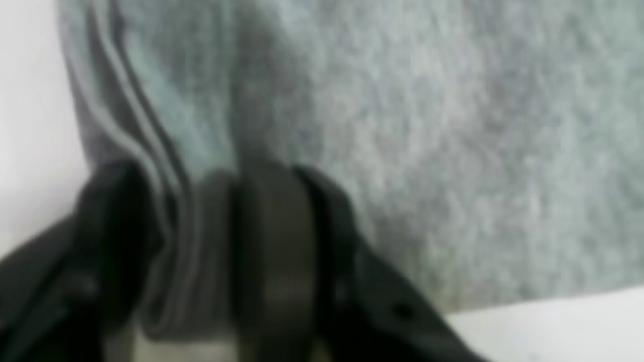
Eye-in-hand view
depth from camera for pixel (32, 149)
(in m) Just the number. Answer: 0.122
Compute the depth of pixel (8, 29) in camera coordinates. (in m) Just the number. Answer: 0.124
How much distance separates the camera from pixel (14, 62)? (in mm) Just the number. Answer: 123
